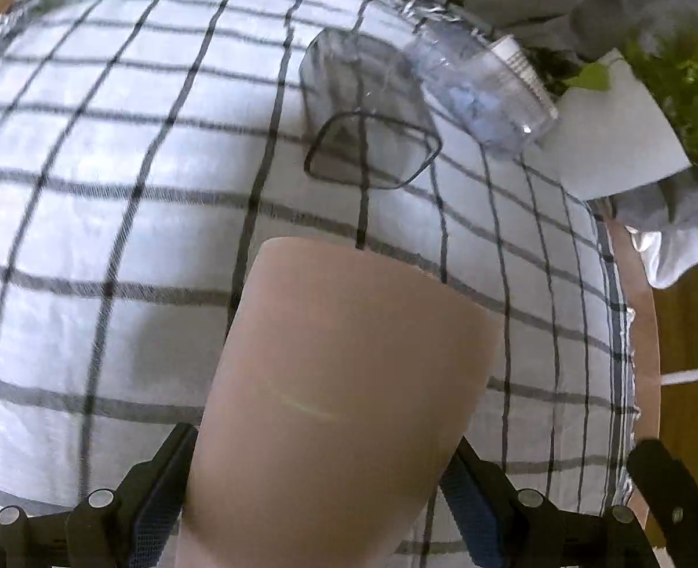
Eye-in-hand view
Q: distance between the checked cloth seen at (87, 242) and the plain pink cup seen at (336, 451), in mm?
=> roughly 150 mm
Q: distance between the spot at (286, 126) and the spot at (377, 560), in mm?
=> roughly 217 mm
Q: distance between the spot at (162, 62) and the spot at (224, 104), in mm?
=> roughly 63 mm
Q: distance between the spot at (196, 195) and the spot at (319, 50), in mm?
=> roughly 109 mm
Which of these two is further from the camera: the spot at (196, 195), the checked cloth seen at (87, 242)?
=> My answer is the spot at (196, 195).
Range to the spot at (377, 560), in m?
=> Around 0.076 m.
